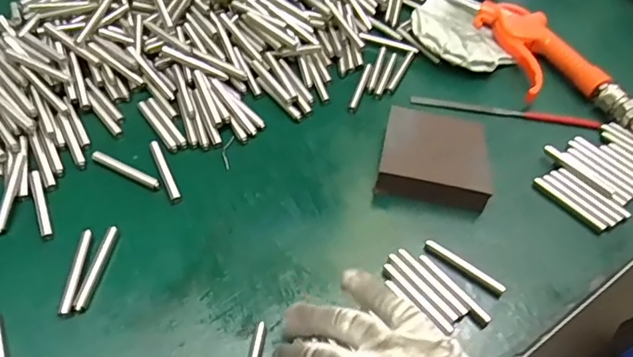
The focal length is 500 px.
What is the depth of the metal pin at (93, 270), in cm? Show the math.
Edge pixels: (115, 226), (77, 312)
Physical size ≈ 6.1 cm
Size in the image = √((115 − 77)² + (312 − 226)²) = 94 px
Distance from the camera = focal length × physical size / size in the image = 500 × 6.1 / 94 = 32.4 cm
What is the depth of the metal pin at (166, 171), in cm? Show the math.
Edge pixels: (152, 140), (177, 201)
Physical size ≈ 4.9 cm
Size in the image = √((177 − 152)² + (201 − 140)²) = 66 px
Distance from the camera = focal length × physical size / size in the image = 500 × 4.9 / 66 = 37.1 cm
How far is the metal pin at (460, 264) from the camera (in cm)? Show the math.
Edge pixels: (425, 242), (504, 292)
Physical size ≈ 6.4 cm
Size in the image = √((504 − 425)² + (292 − 242)²) = 93 px
Distance from the camera = focal length × physical size / size in the image = 500 × 6.4 / 93 = 34.4 cm
